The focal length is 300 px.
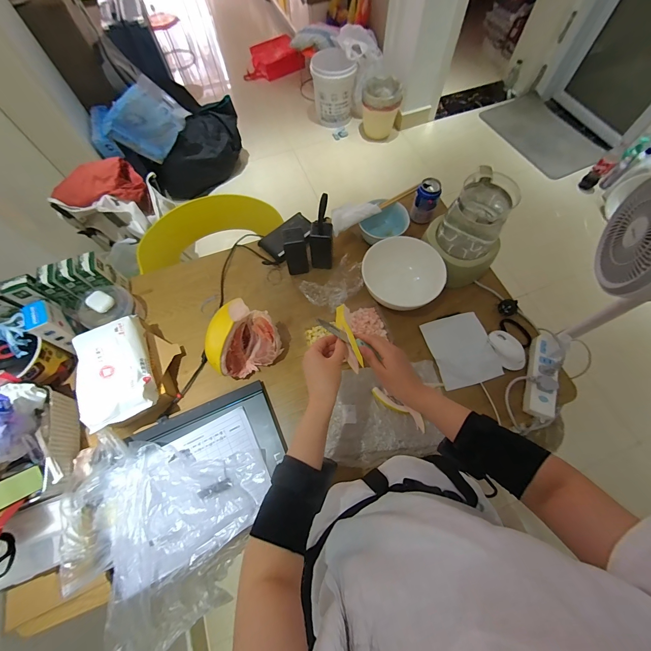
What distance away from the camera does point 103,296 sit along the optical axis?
0.70 m

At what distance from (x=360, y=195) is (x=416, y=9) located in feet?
3.18

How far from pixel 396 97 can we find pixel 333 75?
430 millimetres

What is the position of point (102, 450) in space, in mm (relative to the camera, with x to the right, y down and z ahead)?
(-437, 246, 586)

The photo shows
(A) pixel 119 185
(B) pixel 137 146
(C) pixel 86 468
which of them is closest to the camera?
(C) pixel 86 468

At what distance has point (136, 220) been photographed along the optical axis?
112.2cm

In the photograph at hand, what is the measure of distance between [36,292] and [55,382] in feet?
0.69

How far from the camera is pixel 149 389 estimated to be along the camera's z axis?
0.59m

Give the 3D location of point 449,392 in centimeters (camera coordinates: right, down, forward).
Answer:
(28.3, 15.2, 68.1)

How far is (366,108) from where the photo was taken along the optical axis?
1.99 m

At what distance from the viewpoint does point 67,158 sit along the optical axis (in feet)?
4.87

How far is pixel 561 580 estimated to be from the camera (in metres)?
0.21

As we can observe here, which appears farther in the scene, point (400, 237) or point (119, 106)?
point (119, 106)

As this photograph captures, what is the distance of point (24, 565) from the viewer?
20.45 inches

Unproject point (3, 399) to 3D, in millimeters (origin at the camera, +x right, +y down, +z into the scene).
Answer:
(-545, 125, 506)

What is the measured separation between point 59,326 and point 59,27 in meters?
1.65

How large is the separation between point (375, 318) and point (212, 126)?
68.84 inches

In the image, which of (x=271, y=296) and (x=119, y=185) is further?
(x=119, y=185)

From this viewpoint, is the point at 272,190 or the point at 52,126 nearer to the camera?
the point at 52,126

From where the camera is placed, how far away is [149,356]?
667 millimetres

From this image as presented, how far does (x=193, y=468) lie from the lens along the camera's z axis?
58.5 centimetres

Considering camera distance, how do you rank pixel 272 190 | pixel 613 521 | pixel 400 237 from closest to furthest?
pixel 613 521 < pixel 400 237 < pixel 272 190

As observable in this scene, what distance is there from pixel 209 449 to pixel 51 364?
1.385 ft
